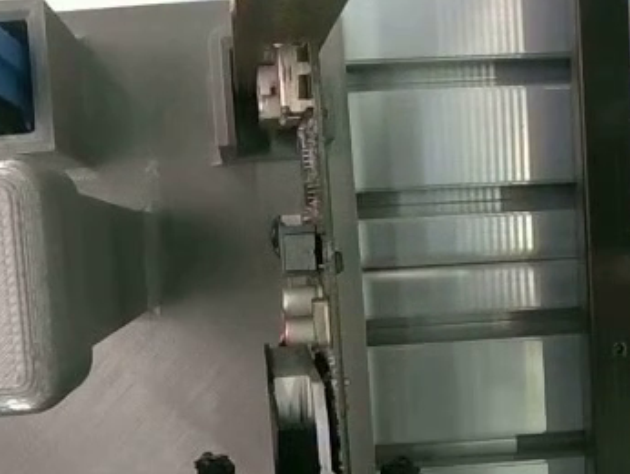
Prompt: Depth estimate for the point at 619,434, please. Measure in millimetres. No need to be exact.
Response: 215 mm or so.

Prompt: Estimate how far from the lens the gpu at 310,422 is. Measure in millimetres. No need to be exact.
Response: 143 mm from the camera.

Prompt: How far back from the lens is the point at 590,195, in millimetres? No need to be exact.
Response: Maybe 213 mm.

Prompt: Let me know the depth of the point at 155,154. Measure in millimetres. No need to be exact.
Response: I'd say 214 mm.

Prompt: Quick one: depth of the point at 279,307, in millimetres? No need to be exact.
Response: I'd estimate 217 mm.

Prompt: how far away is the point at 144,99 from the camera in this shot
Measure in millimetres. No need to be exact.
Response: The depth is 214 mm.

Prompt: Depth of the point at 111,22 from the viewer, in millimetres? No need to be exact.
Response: 214 mm or so.

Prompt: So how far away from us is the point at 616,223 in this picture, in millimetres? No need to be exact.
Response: It's about 214 mm away.

